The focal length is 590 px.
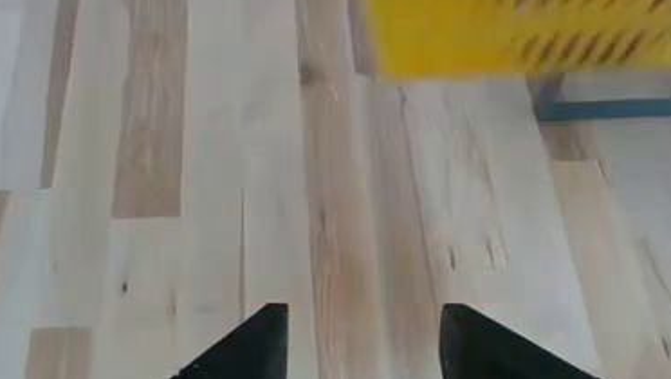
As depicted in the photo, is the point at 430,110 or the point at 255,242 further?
the point at 430,110

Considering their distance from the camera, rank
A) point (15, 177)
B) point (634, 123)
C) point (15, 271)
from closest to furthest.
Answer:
point (15, 271) < point (15, 177) < point (634, 123)

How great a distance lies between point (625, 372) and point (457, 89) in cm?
23.1

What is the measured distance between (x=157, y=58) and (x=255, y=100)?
3.42 inches

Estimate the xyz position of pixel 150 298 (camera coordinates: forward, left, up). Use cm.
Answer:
(36.4, 11.8, -7.0)

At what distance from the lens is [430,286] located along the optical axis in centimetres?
38.0

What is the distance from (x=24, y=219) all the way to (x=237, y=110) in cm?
16.6

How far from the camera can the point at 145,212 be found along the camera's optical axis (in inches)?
15.50

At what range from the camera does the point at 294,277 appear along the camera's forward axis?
37.8 cm

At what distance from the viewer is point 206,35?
472 millimetres

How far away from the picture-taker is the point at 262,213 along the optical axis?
398 millimetres

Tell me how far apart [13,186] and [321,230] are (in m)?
0.22

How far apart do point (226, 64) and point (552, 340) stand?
0.31 m

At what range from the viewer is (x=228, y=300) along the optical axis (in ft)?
1.20

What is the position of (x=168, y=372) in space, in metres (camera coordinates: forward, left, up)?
(0.343, 0.101, -0.111)

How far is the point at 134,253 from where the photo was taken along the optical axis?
1.242 feet

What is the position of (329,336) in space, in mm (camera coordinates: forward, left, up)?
(360, 4, -92)

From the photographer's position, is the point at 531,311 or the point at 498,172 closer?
the point at 531,311

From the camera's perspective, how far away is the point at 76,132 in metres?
0.42

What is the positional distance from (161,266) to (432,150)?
0.21 metres

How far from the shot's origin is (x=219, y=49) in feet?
1.53

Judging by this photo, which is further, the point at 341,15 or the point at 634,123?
the point at 341,15

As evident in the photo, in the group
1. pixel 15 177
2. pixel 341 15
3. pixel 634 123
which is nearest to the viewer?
pixel 15 177
